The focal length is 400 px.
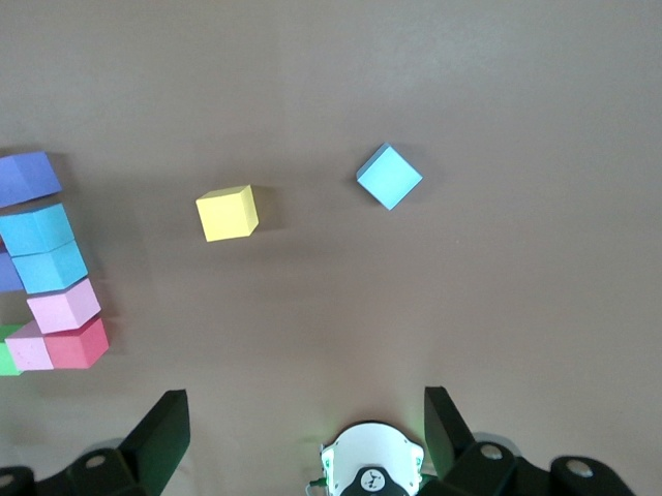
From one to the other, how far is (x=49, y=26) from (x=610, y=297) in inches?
35.18

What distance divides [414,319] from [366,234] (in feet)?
0.55

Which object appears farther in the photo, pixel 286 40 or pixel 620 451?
pixel 620 451

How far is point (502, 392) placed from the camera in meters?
0.69

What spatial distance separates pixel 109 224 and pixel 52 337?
0.650 feet

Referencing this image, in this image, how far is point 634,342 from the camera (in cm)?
64.4

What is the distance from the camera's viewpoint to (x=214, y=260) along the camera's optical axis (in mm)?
632

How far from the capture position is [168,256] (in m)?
0.63

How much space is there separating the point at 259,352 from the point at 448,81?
1.689 ft

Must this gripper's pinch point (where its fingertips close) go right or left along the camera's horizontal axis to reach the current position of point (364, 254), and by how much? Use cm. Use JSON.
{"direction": "right", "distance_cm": 5.8}

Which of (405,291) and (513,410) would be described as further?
(513,410)

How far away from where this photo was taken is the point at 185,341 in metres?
0.69

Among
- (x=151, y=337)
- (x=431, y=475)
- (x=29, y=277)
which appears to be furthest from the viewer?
(x=431, y=475)

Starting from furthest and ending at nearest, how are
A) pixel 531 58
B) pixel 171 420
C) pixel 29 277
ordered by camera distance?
pixel 29 277
pixel 531 58
pixel 171 420

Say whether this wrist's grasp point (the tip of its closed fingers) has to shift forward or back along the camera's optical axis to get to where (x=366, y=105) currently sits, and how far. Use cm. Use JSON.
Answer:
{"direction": "forward", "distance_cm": 37.6}

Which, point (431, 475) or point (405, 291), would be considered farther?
point (431, 475)

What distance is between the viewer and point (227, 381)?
0.71 m

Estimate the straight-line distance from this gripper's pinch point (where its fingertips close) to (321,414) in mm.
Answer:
615

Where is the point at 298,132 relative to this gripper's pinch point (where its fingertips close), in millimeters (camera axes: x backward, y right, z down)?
(-393, -38, -223)

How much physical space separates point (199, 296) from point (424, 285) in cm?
36.5

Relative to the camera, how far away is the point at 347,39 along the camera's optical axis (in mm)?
513

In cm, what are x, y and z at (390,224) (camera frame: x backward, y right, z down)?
(-59.7, 8.5, -3.7)

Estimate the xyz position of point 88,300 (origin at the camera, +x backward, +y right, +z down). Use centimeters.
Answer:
(-64.3, -39.7, 8.2)

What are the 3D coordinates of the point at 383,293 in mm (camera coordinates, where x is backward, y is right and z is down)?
(-637, 79, 70)

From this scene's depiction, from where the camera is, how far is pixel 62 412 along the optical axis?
76.0 cm

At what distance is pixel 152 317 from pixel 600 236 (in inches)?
28.30

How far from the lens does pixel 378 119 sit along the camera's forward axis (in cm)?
54.6
